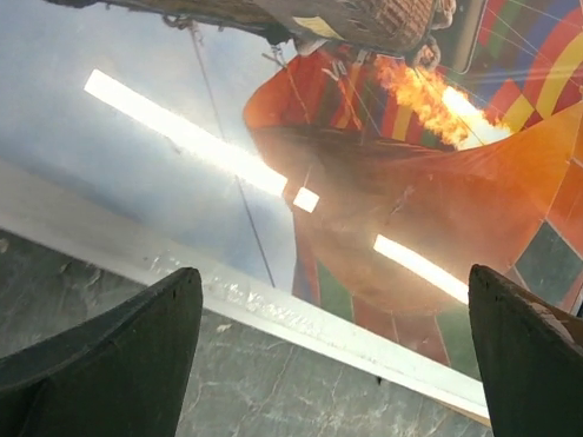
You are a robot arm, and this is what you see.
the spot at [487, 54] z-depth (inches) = 8.7
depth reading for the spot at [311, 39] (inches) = 7.0
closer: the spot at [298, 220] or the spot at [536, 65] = spot at [298, 220]
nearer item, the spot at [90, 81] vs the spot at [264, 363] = spot at [90, 81]
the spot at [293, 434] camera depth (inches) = 8.4
